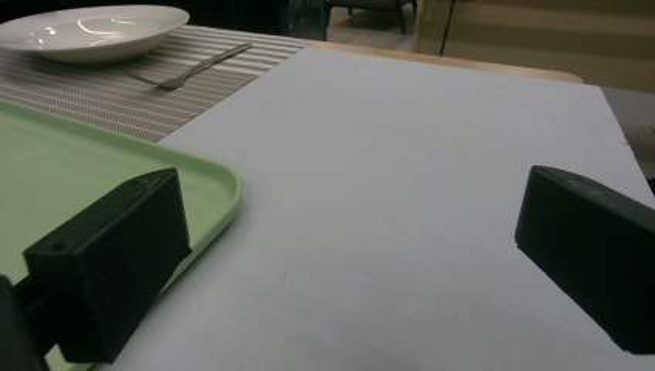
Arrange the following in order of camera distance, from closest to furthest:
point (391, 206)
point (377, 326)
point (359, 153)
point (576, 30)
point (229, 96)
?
point (377, 326)
point (391, 206)
point (359, 153)
point (229, 96)
point (576, 30)

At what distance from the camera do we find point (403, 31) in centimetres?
307.9

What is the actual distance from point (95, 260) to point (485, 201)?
0.651 ft

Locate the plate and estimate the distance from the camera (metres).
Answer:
(93,30), 0.463 metres

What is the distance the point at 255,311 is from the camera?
148mm

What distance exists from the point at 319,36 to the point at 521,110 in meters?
1.941

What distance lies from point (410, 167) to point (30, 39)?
0.471 meters

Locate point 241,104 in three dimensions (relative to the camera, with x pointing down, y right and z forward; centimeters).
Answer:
(-7.5, -7.9, 31.1)

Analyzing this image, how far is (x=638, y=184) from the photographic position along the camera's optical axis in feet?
0.702

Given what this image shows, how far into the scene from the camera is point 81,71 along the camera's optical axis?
0.378 metres

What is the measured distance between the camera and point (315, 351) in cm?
13.3

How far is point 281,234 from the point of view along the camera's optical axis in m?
0.184

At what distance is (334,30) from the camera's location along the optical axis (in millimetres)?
3126

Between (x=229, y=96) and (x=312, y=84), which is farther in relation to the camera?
(x=312, y=84)

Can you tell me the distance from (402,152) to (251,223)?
0.122 metres

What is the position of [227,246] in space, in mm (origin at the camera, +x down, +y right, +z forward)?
(32, -52, 177)

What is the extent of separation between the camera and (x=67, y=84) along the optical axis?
349 millimetres

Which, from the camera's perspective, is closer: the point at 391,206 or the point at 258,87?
the point at 391,206
